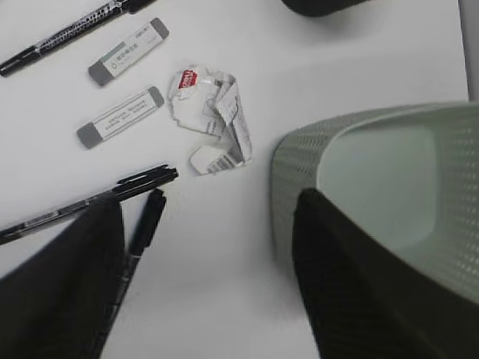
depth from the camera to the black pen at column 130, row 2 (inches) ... 11.9
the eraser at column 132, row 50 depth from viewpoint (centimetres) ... 30.2
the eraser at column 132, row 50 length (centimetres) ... 6.4
